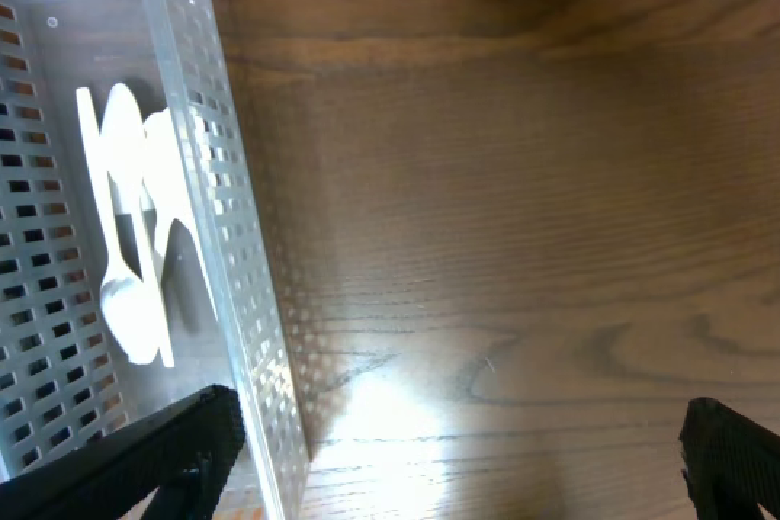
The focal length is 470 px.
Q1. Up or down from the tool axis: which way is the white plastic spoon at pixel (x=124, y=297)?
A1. In the gripper frame, the vertical direction toward the white plastic spoon at pixel (x=124, y=297) is down.

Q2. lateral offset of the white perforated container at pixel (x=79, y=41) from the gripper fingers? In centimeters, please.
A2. About 22.0 cm to the left.

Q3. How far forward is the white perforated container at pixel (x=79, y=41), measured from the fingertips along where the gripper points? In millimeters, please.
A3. The white perforated container at pixel (x=79, y=41) is 224 mm ahead.

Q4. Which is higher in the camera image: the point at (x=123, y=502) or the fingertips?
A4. In the camera image, the fingertips appear higher than the point at (x=123, y=502).

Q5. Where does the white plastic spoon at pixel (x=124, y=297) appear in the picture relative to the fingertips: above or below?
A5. The white plastic spoon at pixel (x=124, y=297) appears above the fingertips in the picture.

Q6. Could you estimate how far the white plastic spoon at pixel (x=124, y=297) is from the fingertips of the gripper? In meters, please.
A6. It measures 0.275 m.

